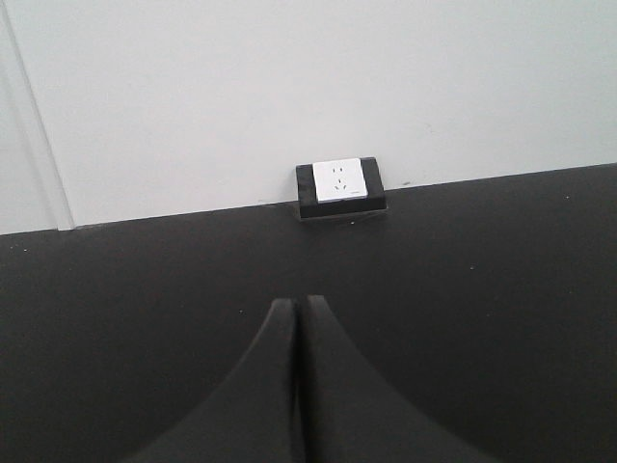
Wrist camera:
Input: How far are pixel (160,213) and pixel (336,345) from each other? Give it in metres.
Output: about 0.827 metres
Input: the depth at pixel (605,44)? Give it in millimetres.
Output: about 789 millimetres
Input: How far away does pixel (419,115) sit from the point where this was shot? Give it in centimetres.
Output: about 82.4 centimetres
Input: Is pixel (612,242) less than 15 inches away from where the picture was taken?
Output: no
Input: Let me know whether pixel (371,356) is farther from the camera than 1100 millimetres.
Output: no
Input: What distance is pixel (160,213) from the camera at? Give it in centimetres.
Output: about 87.6 centimetres
